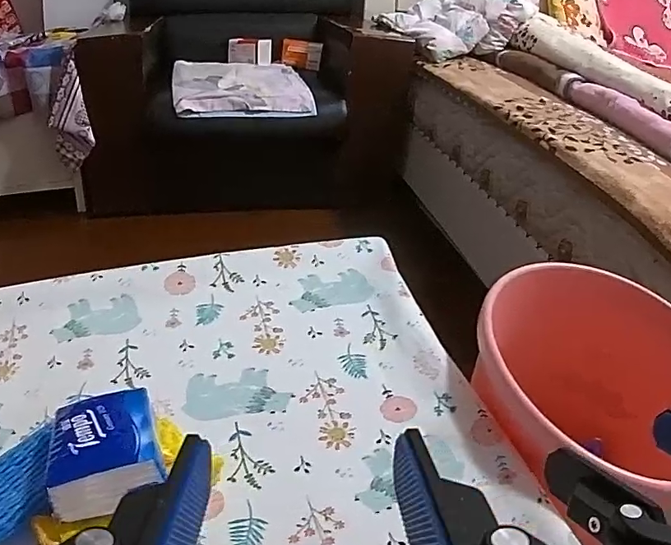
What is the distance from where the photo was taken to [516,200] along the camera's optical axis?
97.2 cm

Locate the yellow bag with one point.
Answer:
[168, 443]

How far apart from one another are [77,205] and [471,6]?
1.333m

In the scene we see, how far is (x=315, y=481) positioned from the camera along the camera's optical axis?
250 millimetres

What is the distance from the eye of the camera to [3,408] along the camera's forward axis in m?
0.255

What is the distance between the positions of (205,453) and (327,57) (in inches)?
61.15

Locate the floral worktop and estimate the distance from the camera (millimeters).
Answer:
(284, 317), 356 millimeters

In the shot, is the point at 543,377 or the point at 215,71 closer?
the point at 543,377

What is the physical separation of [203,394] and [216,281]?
10.5 centimetres

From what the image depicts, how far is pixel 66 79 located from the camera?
110.4 cm

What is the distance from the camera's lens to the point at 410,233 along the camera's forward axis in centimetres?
145.4

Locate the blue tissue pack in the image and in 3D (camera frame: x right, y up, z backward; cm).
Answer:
(108,453), at (-9.5, -7.5, -18.8)

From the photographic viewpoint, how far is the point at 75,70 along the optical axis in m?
1.101

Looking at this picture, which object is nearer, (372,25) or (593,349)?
(593,349)

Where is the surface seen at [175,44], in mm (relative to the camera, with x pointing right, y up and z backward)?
(-511, 762, -1494)

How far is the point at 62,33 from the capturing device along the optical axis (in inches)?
50.29

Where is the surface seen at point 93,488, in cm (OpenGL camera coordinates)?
(-9.9, -8.8, -17.7)

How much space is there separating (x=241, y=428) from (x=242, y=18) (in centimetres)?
161.1

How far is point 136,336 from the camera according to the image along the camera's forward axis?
12.71 inches

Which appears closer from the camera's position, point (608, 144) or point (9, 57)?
point (608, 144)
